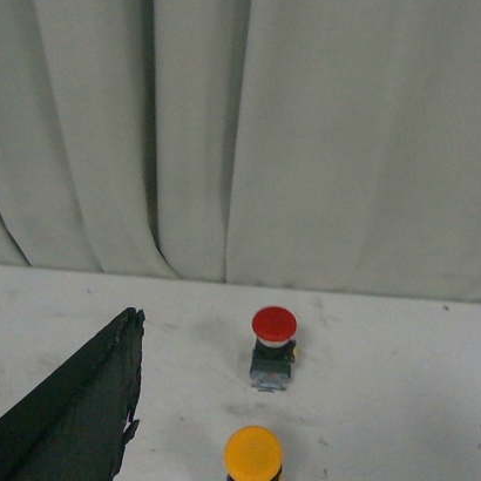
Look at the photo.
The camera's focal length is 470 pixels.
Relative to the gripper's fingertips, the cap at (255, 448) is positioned 23 mm to the left, 221 mm down and 107 mm forward.
